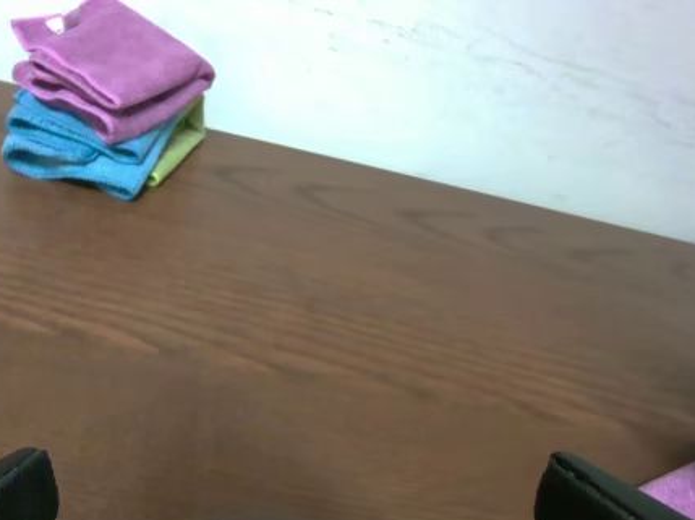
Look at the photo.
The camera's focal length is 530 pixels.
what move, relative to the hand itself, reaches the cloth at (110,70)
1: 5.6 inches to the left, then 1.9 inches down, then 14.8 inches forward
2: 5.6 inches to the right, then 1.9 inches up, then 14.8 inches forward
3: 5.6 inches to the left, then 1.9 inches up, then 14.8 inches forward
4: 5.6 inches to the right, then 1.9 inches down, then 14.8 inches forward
3: 5.6 inches to the left, then 1.9 inches up, then 14.8 inches forward
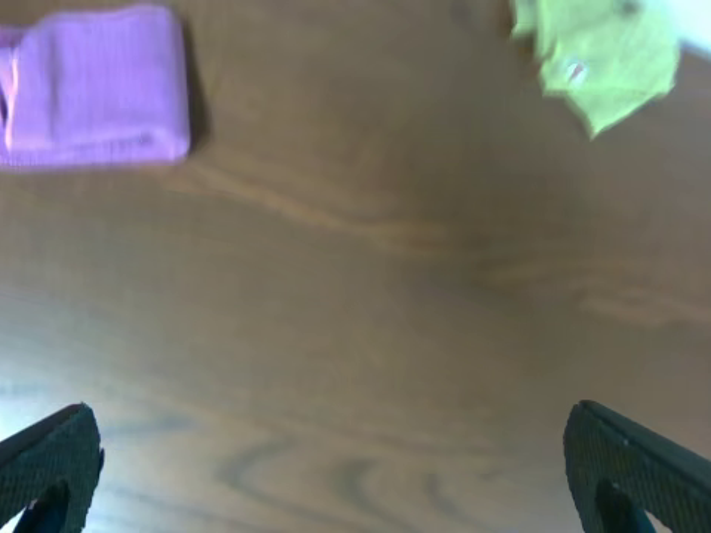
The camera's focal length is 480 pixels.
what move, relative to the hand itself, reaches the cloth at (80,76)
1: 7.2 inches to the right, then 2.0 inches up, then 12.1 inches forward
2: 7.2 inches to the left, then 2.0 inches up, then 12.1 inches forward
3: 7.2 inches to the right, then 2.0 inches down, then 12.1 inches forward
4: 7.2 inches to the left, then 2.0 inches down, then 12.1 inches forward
2: 7.2 inches to the left, then 2.0 inches up, then 12.1 inches forward
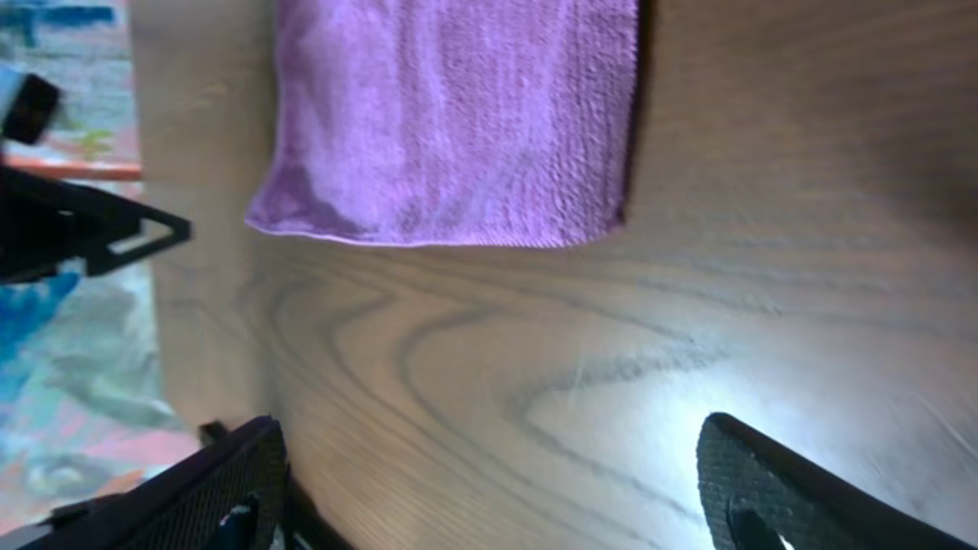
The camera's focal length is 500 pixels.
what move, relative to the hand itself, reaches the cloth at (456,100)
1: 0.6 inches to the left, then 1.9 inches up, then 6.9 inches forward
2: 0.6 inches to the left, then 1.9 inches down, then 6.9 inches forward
1: 0.6 inches to the left, then 1.9 inches up, then 6.9 inches forward
